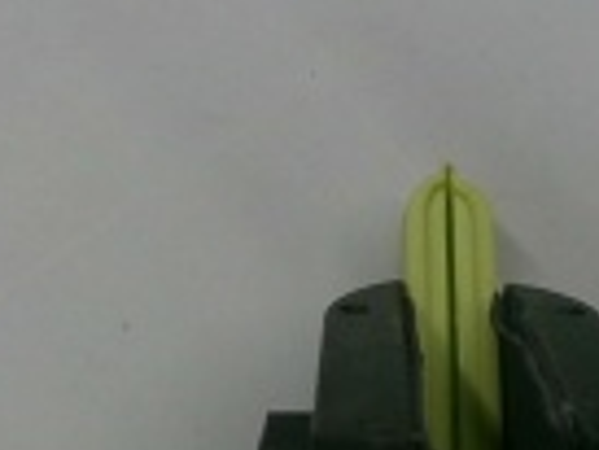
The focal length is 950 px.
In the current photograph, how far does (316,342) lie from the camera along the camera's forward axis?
0.380ft

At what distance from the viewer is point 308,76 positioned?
5.17 inches

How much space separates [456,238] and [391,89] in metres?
0.036

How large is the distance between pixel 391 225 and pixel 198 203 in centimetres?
2.5

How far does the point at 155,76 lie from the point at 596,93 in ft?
0.196

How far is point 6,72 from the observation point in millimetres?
135

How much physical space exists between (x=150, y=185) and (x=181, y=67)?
18 millimetres

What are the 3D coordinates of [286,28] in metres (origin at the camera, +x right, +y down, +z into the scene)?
(-0.001, -0.027, 0.135)

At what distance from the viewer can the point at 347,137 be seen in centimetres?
12.7

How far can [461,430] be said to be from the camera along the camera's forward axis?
8.8cm

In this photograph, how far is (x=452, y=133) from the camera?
0.126m

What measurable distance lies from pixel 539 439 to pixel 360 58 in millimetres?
70

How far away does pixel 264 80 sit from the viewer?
0.432 feet

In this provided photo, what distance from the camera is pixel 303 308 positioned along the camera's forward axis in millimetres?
118

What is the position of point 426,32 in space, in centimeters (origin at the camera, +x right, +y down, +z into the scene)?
(1.8, -2.6, 13.3)

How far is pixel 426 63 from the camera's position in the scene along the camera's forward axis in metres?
0.131

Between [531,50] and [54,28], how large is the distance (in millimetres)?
66

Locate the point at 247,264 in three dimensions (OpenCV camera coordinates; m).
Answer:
(-0.006, 0.005, 0.121)
